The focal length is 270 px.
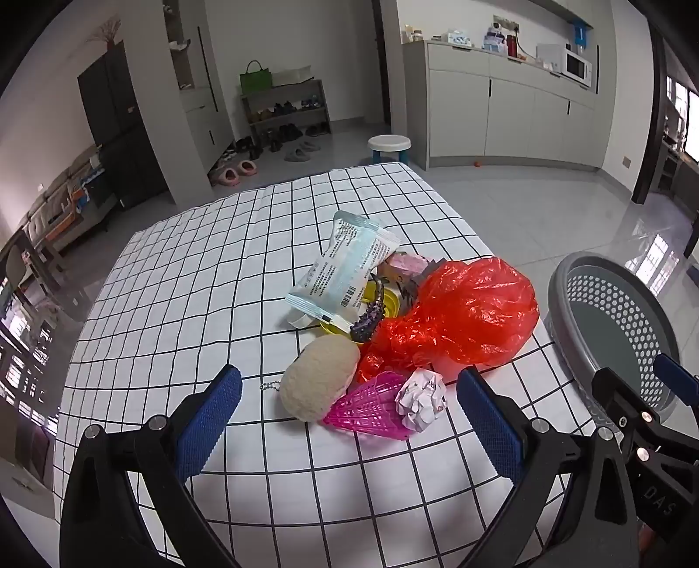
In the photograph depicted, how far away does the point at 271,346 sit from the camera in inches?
10.10

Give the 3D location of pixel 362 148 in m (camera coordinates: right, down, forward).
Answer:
(0.099, -1.136, 1.892)

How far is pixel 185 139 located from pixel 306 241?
175.1 centimetres

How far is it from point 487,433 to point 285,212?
0.432 metres

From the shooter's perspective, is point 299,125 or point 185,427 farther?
point 299,125

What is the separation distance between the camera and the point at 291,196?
18.41 inches

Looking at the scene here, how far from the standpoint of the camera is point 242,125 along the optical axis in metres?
2.288

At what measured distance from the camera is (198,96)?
4.595 ft

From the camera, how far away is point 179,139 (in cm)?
134.0

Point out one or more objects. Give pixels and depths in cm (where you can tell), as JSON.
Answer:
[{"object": "crumpled paper ball", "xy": [421, 397], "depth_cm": 17.6}, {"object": "magenta plastic mesh cone", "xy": [371, 410]}, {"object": "red plastic bag", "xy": [467, 314], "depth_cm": 18.4}, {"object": "pink block", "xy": [408, 264], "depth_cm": 27.6}, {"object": "yellow dish", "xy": [389, 301], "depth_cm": 26.4}, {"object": "dark purple strip", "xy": [371, 319]}]

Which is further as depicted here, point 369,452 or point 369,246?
point 369,246

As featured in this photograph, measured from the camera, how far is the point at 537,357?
0.207 metres

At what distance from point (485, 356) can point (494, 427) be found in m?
0.119

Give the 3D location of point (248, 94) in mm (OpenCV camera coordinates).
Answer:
(-952, -1864, 1871)

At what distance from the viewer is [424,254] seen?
1.060ft

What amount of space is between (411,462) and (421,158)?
1.671m

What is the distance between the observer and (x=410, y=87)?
1.260 meters

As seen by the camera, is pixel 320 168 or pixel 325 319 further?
pixel 320 168
